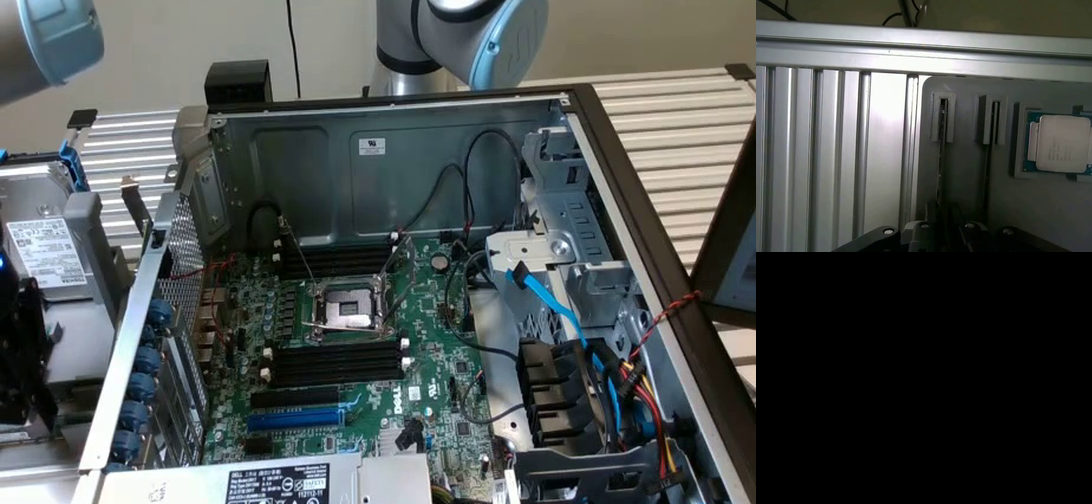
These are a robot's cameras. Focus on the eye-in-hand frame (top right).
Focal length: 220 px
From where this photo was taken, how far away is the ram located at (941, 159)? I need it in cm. 16.1 cm
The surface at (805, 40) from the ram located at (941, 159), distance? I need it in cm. 15.0 cm
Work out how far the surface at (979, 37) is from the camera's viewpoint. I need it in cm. 17.6 cm
